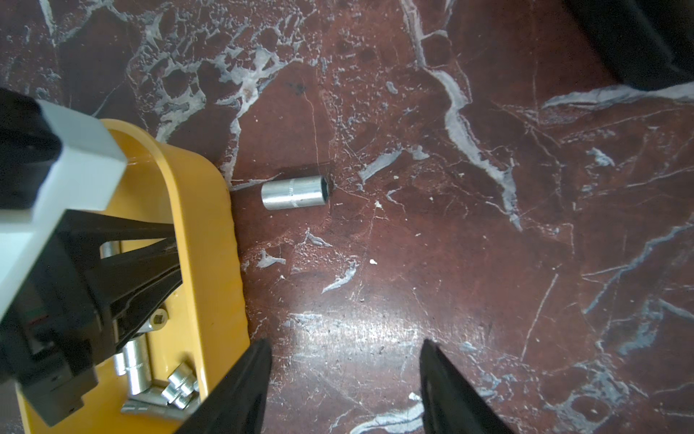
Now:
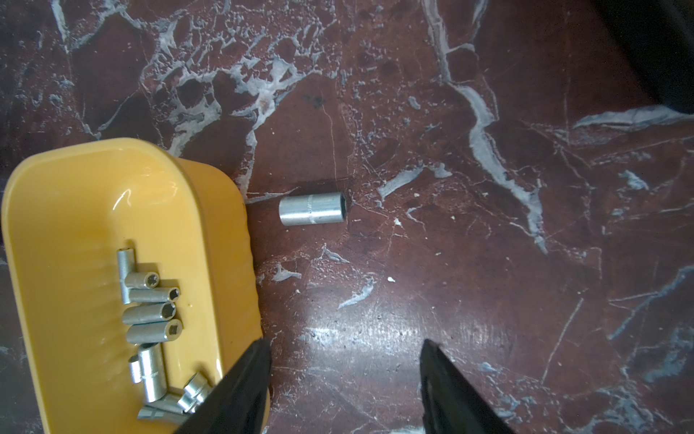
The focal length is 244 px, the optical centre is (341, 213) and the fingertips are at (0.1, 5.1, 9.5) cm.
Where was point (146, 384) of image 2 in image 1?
[131, 376]
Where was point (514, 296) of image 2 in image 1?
[492, 274]
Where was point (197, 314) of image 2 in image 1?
[181, 303]
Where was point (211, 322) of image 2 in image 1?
[192, 310]
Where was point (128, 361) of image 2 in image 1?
[113, 354]
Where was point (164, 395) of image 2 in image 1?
[149, 387]
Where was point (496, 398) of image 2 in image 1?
[478, 377]
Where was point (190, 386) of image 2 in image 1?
[174, 376]
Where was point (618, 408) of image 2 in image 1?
[595, 382]
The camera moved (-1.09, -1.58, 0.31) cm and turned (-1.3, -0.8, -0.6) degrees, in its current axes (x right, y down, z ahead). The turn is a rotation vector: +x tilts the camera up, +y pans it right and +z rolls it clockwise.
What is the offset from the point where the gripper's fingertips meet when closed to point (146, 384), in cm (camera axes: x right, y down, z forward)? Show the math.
Same point in image 1: (131, 376)
Lens distortion: small
Without the rotation = (131, 376) rotated by (1.3, 0.8, 0.6) degrees = (138, 364)
Disparity in y = 364 - 384 = -20 px
Pixels from centre = 364 - 213 = 151 px
Depth = (focal length · move down - pixels from centre · move ahead) / disparity = (244 · (-1.58) - 151 · 0.31) / (-20) = (-385.52 - 46.81) / (-20) = -432.33 / (-20) = 21.6 cm
Right of the camera ≈ -17.2 cm
Down from the camera ≈ 14.2 cm
Offset = (right, down, depth) - fingertips = (-17.2, 14.2, 21.6) - (0.1, 5.1, 9.5) = (-17.3, 9.1, 12.1) cm
Between the fingers? no
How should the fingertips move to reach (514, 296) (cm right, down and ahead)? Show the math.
Same point in image 1: (492, 274)
Lens distortion: small
Without the rotation = (492, 274) rotated by (1.3, 0.8, 0.6) degrees = (495, 270)
Disparity in y = 270 - 296 = -26 px
Pixels from centre = 270 - 213 = 57 px
Depth = (focal length · move down - pixels from centre · move ahead) / disparity = (244 · (-1.58) - 57 · 0.31) / (-26) = (-385.52 - 17.67) / (-26) = -403.19 / (-26) = 15.5 cm
Right of the camera ≈ 11.1 cm
Down from the camera ≈ 5.0 cm
Offset = (right, down, depth) - fingertips = (11.1, 5.0, 15.5) - (0.1, 5.1, 9.5) = (11.0, -0.1, 6.0) cm
Between the fingers? no
